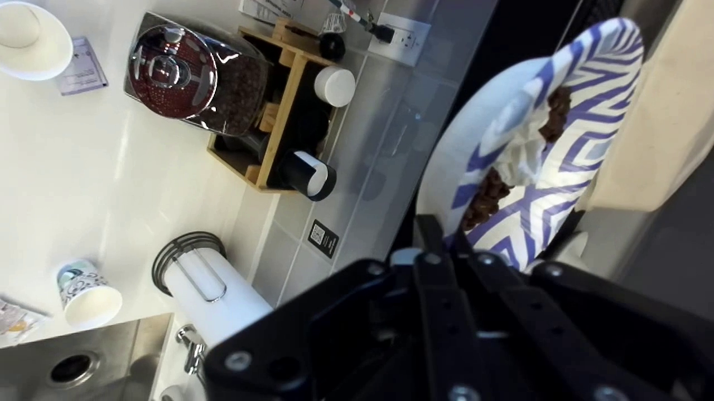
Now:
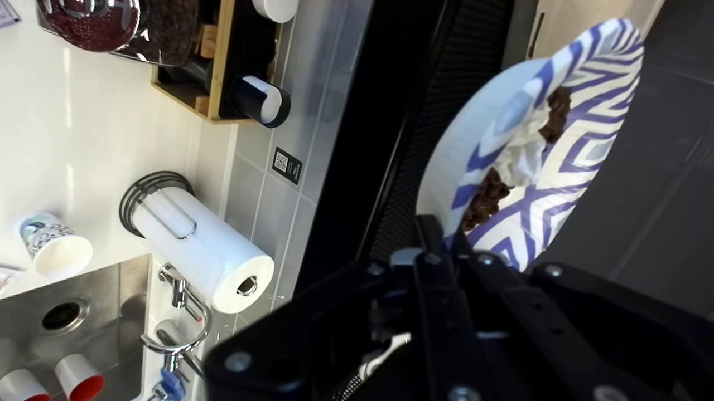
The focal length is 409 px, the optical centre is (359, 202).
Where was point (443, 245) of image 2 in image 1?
on the gripper
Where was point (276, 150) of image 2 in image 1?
[314, 223]
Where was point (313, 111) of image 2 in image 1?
[356, 189]
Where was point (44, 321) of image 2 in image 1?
[53, 372]
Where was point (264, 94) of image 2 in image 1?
[313, 169]
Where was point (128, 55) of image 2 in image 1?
[196, 123]
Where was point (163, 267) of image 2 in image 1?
[182, 328]
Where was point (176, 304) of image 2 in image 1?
[188, 369]
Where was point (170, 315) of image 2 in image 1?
[180, 381]
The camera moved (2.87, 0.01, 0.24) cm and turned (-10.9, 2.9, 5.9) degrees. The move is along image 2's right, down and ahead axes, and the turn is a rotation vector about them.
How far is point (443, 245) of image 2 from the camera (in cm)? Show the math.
Same point in image 1: it moves with the camera, so can't triangulate
Estimated depth ≈ 14.3 cm
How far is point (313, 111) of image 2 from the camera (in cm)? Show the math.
Same point in image 1: (356, 189)
Lens distortion: small
Corrected for the turn = (356, 189) rotated by (10.9, -2.9, -5.9) degrees = (329, 111)
Disparity in x = 329 − 313 = 16 px
Pixels from centre = 329 − 359 = -30 px
Depth = (focal length × move right − pixels from centre × move ahead) ÷ disparity = (409 × 2.87 − (-30) × 0.24) ÷ 16 = (1173.83 − (-7.2)) ÷ 16 = 1181.03 ÷ 16 = 73.8 cm
